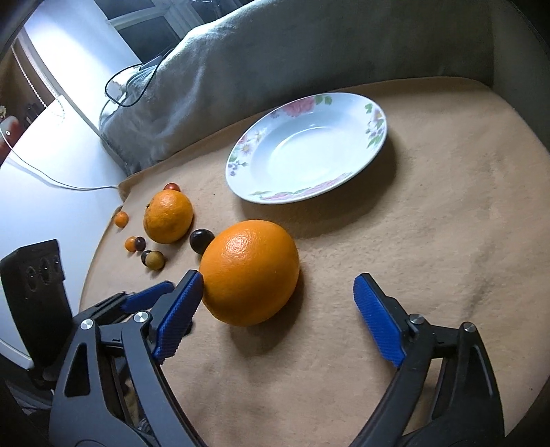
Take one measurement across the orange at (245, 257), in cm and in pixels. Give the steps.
Physical size ≈ 6.6 cm
Endpoints: (238, 222), (260, 323)
Size in pixels = √((260 − 238)² + (323 − 222)²) = 103 px
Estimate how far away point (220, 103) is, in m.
0.286
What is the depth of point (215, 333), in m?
0.154
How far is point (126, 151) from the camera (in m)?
0.431
